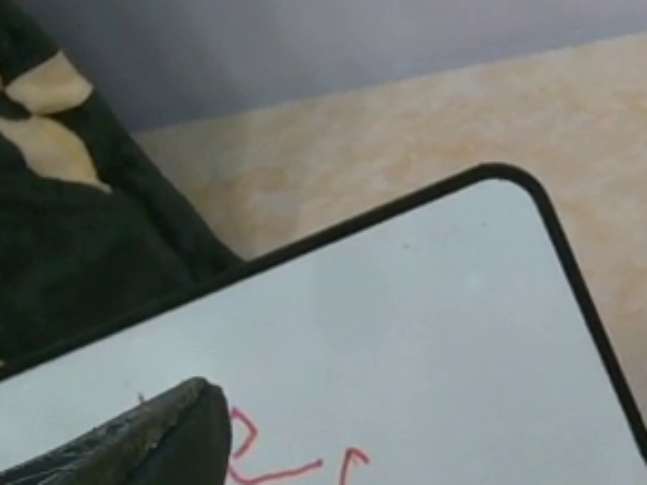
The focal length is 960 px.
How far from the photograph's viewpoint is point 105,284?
573 millimetres

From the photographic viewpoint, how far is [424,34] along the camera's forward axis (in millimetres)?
705

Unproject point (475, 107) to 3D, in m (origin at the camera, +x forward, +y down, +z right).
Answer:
(0.669, -0.095, 0.107)

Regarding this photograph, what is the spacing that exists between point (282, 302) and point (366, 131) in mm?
357

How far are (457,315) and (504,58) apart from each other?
39.2 cm

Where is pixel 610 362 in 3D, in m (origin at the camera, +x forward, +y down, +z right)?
(0.346, 0.045, 0.107)

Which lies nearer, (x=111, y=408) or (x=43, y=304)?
(x=111, y=408)

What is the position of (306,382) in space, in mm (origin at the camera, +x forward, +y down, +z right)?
(369, 52, -5)

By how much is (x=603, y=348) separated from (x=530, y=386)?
31 millimetres

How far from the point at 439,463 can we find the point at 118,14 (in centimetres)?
49.7

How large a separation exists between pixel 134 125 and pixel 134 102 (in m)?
0.020

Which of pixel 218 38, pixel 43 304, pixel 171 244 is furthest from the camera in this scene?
pixel 218 38

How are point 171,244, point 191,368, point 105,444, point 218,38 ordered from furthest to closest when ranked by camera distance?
point 218,38 > point 171,244 > point 191,368 > point 105,444

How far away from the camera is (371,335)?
0.360m

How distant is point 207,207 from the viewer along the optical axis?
0.721m

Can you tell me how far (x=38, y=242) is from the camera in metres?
0.563

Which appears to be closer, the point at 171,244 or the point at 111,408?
the point at 111,408

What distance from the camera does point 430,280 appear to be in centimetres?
35.0

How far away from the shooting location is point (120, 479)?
0.378 ft

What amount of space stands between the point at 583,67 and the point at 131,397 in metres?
0.407

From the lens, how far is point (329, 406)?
1.213ft

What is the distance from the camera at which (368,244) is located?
35.1cm

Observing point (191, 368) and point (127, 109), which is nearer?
point (191, 368)
